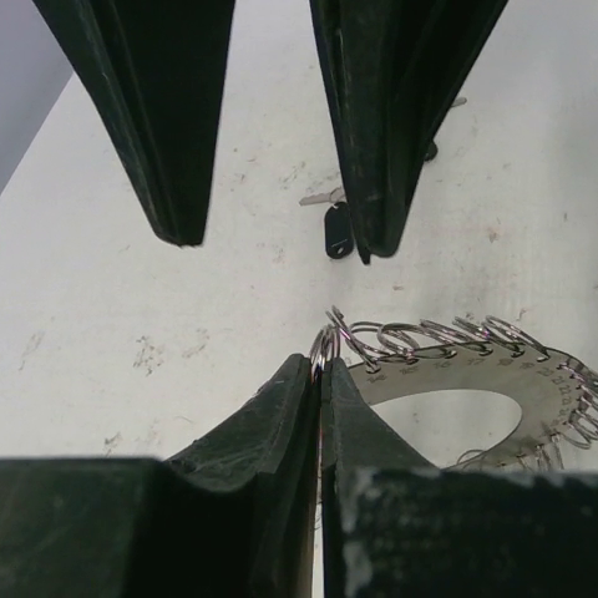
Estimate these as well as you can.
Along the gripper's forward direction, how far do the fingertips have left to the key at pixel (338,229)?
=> Estimated 20.2 centimeters.
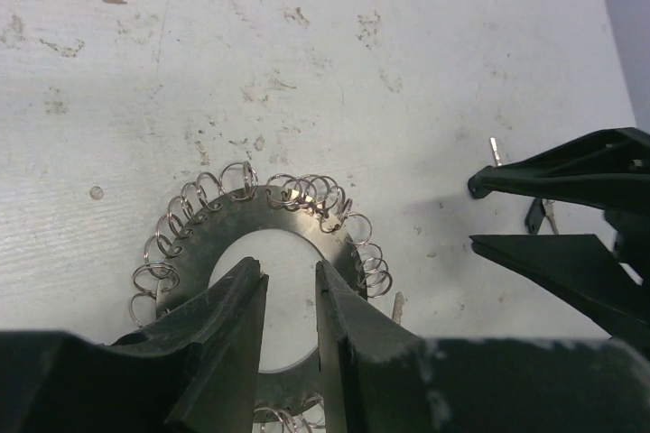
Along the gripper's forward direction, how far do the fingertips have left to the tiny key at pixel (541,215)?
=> Estimated 18.3 centimeters.
